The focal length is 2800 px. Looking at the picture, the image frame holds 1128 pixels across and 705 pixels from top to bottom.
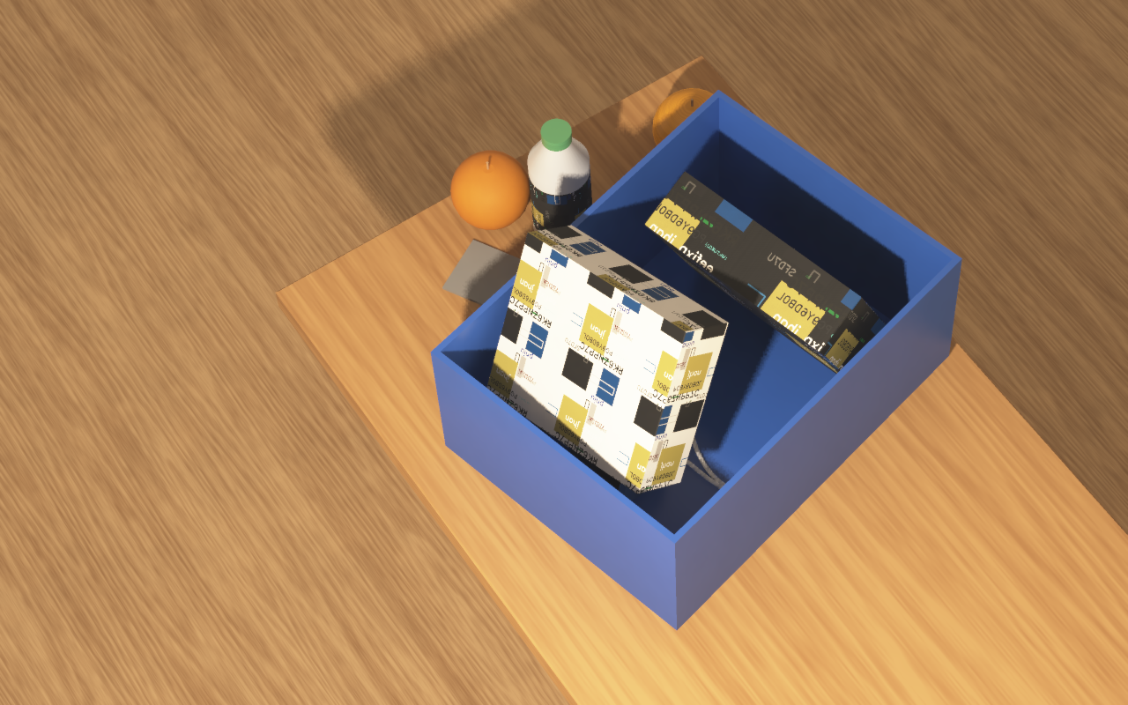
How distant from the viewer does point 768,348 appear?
2.75 meters

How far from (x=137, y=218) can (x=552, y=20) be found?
632 mm

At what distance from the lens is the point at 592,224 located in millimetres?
2654

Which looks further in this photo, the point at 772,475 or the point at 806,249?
the point at 806,249

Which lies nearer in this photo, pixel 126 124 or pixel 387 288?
pixel 387 288

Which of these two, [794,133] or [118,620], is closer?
[118,620]

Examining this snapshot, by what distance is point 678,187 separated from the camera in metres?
2.63

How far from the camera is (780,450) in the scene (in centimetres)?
251.7

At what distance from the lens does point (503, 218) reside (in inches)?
110.16

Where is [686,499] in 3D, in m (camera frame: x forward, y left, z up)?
(2.661, -0.117, -0.140)

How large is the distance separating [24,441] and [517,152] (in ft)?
2.48

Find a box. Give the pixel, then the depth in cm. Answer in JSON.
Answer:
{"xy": [605, 358], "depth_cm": 251.5}

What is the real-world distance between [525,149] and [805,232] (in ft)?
3.36

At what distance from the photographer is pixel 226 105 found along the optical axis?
3797 millimetres

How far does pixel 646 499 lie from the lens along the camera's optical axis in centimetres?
266.3

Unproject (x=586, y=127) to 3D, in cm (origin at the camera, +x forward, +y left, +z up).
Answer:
(290.4, -2.3, 23.4)

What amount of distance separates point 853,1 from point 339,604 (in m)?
1.13

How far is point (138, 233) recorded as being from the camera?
3.69 metres

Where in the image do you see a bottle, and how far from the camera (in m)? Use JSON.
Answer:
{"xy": [558, 177], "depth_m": 2.726}
